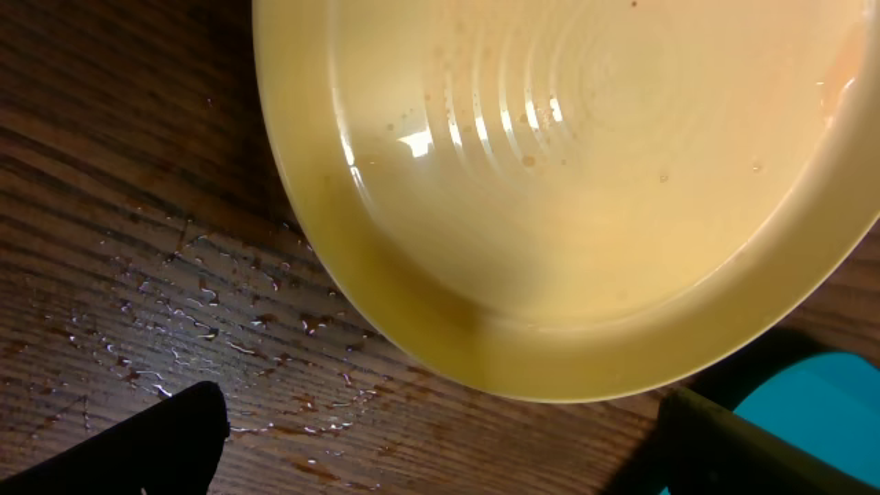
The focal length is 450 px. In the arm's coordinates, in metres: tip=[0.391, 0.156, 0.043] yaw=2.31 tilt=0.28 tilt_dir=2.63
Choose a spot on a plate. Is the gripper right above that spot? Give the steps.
Plate: at (591, 179)
Spot straight below the gripper: (410, 332)
Gap right in the picture ≈ 0.061 m
Gap up in the picture ≈ 0.037 m
Picture right, in the arm's axes = (cos(yaw), sin(yaw)) = (cos(2.31), sin(2.31)) = (-0.674, 0.739)
Picture up, in the arm's axes = (-sin(yaw), cos(yaw)) = (-0.739, -0.674)
Move = gap right · picture right + gap up · picture up = 0.061 · (-0.674, 0.739) + 0.037 · (-0.739, -0.674) = (-0.068, 0.020) m
Goal = tip + move = (0.391, 0.156) + (-0.068, 0.020) = (0.323, 0.176) m
Length of the move = √((-0.068)² + 0.020²) = 0.071 m
Lined up (within 0.02 m)? 0.071 ≥ 0.02, so no
